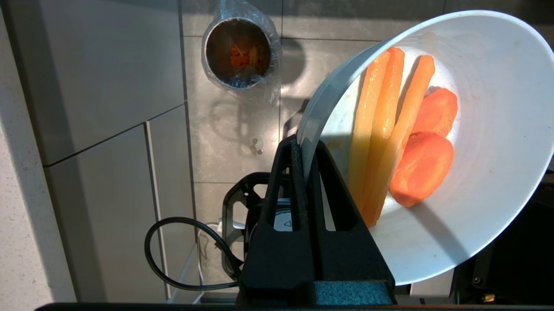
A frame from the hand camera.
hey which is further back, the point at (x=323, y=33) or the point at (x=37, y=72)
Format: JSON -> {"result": "point at (x=323, y=33)"}
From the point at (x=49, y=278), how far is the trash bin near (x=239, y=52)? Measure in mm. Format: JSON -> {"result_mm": 849}
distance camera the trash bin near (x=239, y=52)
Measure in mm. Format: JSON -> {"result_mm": 1008}
